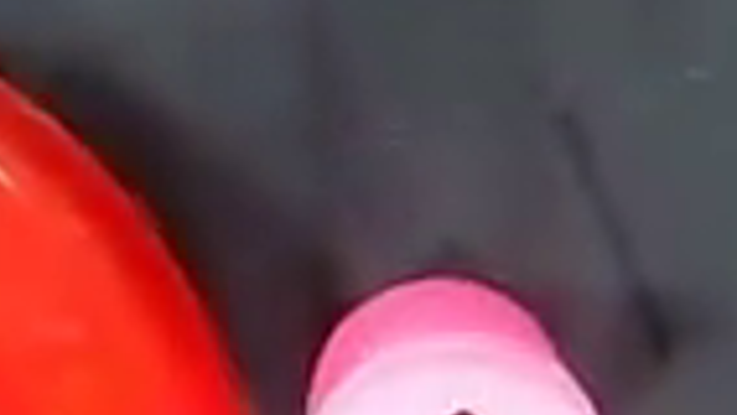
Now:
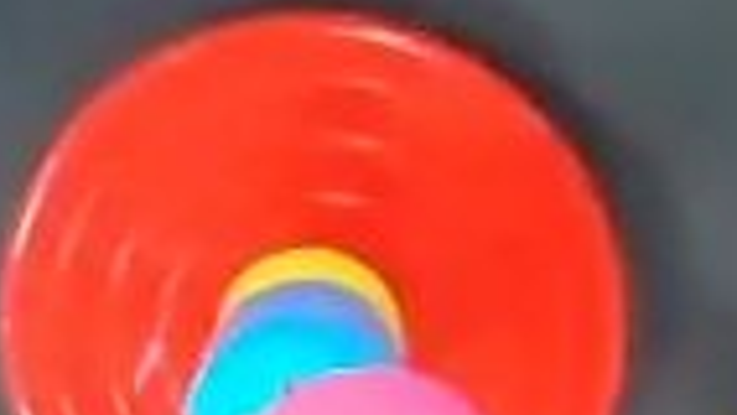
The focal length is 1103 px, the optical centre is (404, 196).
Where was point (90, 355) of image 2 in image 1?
out of view
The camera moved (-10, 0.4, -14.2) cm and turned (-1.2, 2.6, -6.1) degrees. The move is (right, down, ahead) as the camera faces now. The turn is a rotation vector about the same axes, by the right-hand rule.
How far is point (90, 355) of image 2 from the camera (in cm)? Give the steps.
Same point in image 1: out of view, so can't triangulate
Depth ≈ 28.0 cm
